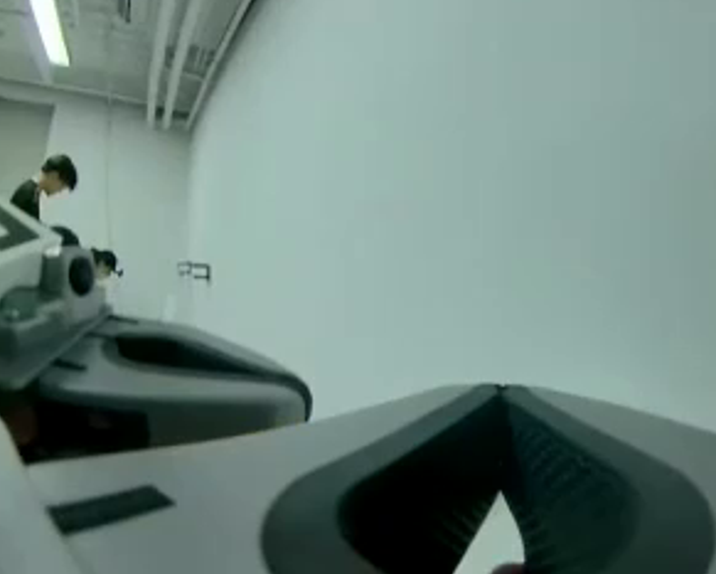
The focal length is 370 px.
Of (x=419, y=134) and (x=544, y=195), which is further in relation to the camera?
(x=419, y=134)

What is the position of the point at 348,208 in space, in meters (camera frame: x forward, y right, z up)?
(0.745, -0.023, 0.152)

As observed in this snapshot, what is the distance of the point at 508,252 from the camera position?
399 mm

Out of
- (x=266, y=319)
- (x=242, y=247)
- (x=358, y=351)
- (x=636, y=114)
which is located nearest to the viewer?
(x=636, y=114)

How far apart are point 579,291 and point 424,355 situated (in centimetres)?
27.3

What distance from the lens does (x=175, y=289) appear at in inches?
148.60

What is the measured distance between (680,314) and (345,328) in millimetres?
606

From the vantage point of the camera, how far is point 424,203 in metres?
0.531

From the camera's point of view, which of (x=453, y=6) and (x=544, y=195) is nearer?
(x=544, y=195)

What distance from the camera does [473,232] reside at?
44.5 cm

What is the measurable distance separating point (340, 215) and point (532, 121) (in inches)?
18.98

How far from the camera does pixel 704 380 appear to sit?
21.7 cm

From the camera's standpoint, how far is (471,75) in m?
0.434

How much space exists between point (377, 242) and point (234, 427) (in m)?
0.536

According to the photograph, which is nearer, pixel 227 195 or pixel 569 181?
pixel 569 181

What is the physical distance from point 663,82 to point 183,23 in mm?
2672

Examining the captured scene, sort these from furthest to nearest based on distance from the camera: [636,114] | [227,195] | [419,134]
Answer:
[227,195] → [419,134] → [636,114]

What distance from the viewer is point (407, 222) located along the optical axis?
0.572 m

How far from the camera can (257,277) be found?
52.49 inches

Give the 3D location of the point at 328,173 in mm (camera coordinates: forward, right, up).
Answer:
(833, -73, 247)

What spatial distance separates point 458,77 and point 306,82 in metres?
0.672

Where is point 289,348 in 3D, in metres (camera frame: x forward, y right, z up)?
(1.071, -0.186, -0.165)

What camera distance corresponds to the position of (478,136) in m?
0.427
